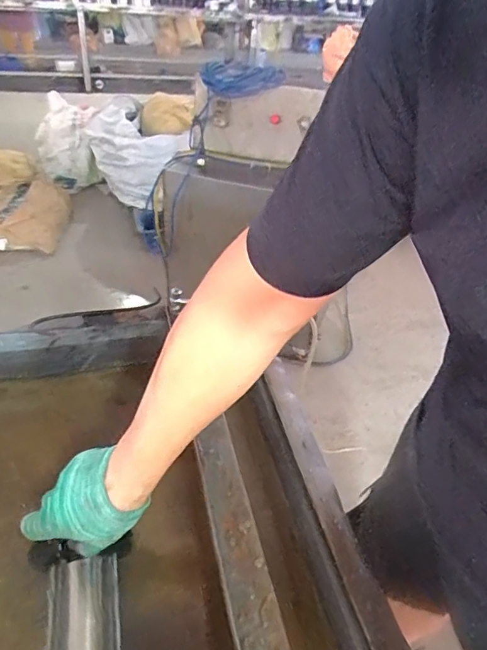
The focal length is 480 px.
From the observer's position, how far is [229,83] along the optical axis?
1.654 m

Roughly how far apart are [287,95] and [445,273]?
1.637 meters

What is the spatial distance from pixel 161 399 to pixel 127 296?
2.027 metres

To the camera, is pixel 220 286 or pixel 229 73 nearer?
pixel 220 286

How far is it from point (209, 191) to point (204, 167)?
0.092m

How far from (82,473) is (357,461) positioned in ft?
4.300

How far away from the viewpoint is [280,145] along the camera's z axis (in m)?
1.725

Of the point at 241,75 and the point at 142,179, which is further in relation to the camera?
the point at 142,179

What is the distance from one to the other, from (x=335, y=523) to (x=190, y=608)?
7.95 inches

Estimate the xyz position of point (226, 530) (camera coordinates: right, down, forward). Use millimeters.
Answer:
(-18, 212, 491)

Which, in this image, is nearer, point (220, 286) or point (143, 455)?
point (220, 286)

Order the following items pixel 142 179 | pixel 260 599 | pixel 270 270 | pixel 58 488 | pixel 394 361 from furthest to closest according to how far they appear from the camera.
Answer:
pixel 142 179, pixel 394 361, pixel 58 488, pixel 260 599, pixel 270 270

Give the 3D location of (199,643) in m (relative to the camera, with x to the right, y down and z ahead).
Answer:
(-0.049, 0.354, 0.529)

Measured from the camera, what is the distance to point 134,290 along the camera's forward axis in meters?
2.424

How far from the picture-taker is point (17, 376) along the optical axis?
2.544ft

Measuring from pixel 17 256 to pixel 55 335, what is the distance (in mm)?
2019

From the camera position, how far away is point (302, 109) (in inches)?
67.74

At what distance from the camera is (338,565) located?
1.597ft

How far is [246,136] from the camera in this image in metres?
1.727

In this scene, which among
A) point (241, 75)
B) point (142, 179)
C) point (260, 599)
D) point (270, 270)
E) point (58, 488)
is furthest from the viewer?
point (142, 179)

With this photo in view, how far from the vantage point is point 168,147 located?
2.740 metres

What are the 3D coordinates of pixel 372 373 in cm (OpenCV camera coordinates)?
(53.5, 20.0, 197.8)

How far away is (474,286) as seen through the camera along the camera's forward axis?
0.876 ft
